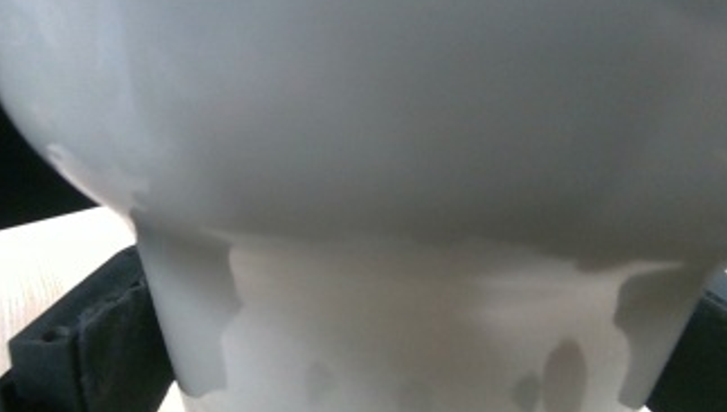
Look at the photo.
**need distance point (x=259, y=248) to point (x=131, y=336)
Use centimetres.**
3.5 centimetres or so.

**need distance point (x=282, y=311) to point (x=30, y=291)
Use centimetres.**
24.9 centimetres or so.

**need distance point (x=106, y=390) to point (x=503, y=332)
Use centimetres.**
5.4 centimetres or so.

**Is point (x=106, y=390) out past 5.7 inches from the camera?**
nope

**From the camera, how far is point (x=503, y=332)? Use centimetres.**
5.4 centimetres or so.

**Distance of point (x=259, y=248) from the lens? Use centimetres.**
I'd estimate 5.0 centimetres.

